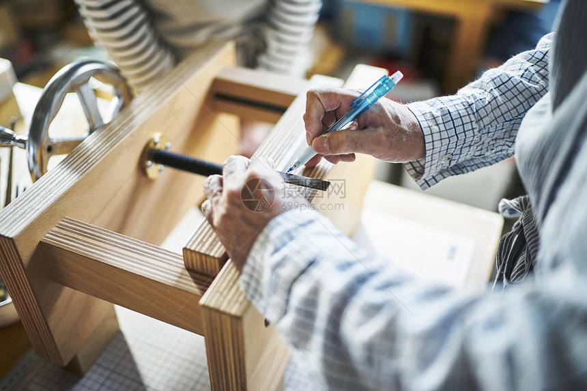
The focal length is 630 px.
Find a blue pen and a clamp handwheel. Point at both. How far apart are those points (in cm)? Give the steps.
Blue pen: pixel (354, 112), depth ~ 61.7 cm
Clamp handwheel: pixel (54, 103), depth ~ 64.7 cm
Gap in the image plane ~ 30.4 cm
Depth gap = 64.7 - 61.7 = 3.0 cm
Straight-line distance = sqrt(gap in the image plane**2 + depth gap**2) = sqrt(30.4**2 + 3.0**2) = 30.5 cm
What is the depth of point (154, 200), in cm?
74.5
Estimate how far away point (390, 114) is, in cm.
64.6
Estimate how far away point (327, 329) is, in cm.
46.9
